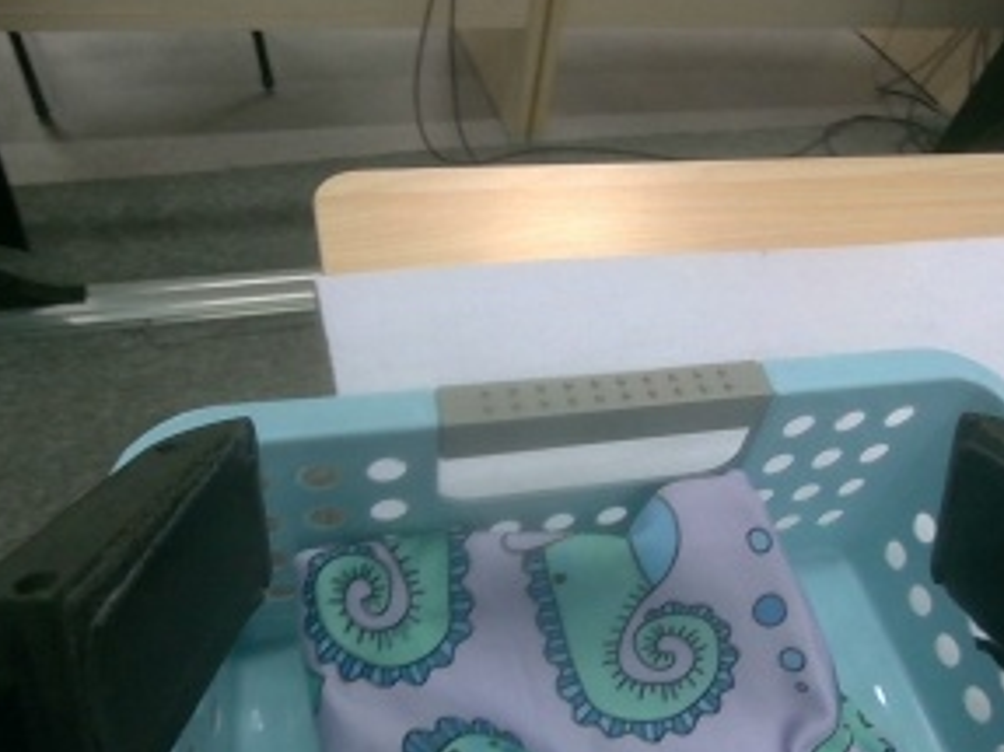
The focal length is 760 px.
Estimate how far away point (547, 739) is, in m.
0.181
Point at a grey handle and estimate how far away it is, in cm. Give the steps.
Position in the image: (505, 417)
Opposite edges: (443, 423), (770, 395)
Apparent size = √((770 - 443)² + (423 - 395)²) = 328 px
True size ≈ 7.8 cm
Depth = focal length · true size / apparent size = 760 · 7.8 / 328 = 18.1 cm
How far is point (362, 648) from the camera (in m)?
0.173
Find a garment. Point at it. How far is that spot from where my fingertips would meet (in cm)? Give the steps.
Where the fingertips would meet: at (590, 452), depth ≈ 11.4 cm
Garment: at (568, 673), depth ≈ 18.8 cm
Ahead = object depth - fingertip depth = 18.8 - 11.4 = 7.4 cm
Right of the fingertips ≈ 0.1 cm
Down from the fingertips ≈ 6.0 cm
Distance = √(ahead² + right² + down²) = √(7.4² + 0.1² + 6.0²) = 9.5 cm
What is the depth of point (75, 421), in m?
0.999
